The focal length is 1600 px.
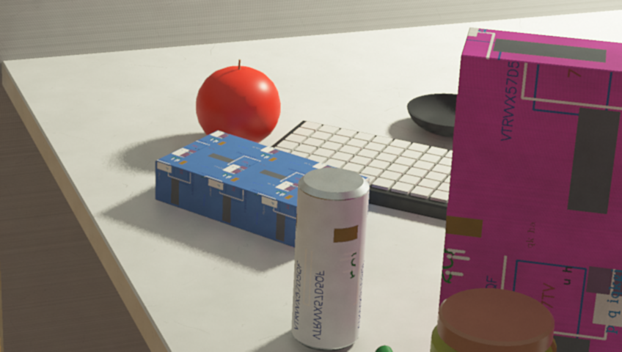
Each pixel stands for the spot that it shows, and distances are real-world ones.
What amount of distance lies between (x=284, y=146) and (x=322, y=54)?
318 millimetres

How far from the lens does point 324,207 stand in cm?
117.2

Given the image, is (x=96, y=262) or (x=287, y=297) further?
(x=96, y=262)

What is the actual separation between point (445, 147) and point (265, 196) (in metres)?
0.286

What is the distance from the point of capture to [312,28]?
6.222ft

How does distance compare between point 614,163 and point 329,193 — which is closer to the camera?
point 614,163

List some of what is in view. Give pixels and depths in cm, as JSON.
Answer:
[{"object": "can", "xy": [329, 258], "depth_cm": 118.8}]

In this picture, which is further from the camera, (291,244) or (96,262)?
(96,262)

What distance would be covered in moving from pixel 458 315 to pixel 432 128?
1.998 ft

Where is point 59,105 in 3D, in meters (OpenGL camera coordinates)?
(-0.261, 0.073, -1.660)

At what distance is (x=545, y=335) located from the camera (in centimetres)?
100.0

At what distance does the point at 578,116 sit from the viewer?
3.421ft

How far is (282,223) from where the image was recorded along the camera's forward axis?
1.382 metres

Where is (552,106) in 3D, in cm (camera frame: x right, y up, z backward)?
(15.8, 4.5, -104.3)

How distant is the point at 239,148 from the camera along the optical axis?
4.847ft

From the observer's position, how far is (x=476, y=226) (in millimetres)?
1087

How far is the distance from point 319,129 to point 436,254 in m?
0.253

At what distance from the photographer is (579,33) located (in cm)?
195.3
